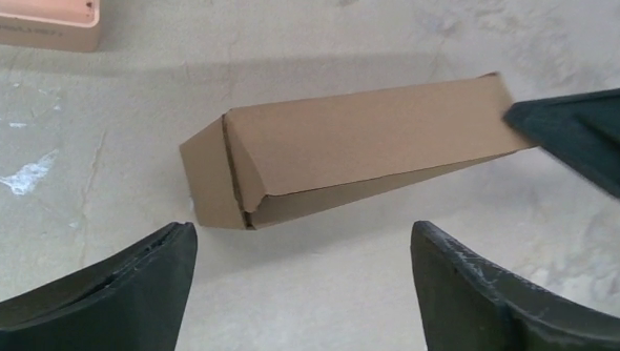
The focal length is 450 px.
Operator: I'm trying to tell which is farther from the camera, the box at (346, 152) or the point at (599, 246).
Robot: point at (599, 246)
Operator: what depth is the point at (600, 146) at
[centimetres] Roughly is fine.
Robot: 23
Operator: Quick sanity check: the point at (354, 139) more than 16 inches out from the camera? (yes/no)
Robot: No.
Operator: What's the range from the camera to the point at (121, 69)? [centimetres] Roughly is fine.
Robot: 26
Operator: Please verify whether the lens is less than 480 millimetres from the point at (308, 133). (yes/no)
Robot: Yes.
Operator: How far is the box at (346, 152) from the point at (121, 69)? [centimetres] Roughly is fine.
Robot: 15
